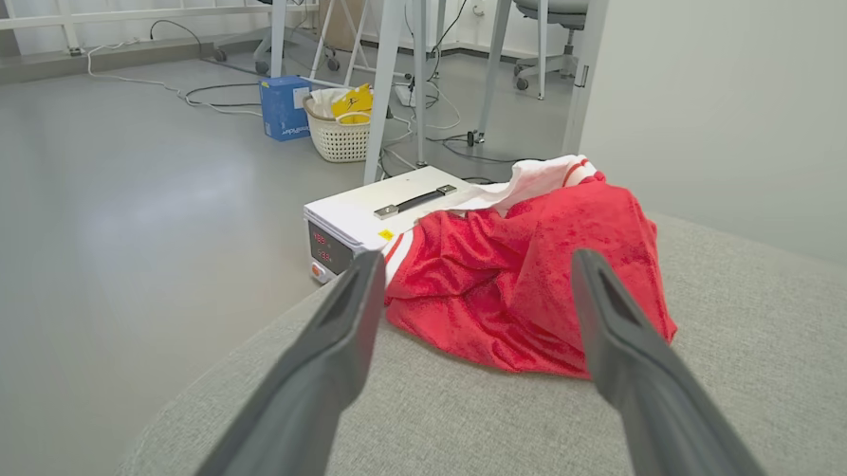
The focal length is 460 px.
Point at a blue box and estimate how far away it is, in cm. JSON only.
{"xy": [283, 107], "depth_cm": 157.8}
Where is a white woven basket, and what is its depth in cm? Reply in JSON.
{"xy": [340, 139], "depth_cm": 147.6}
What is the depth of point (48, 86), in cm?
217.7
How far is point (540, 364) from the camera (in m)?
0.28
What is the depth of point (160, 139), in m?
1.64
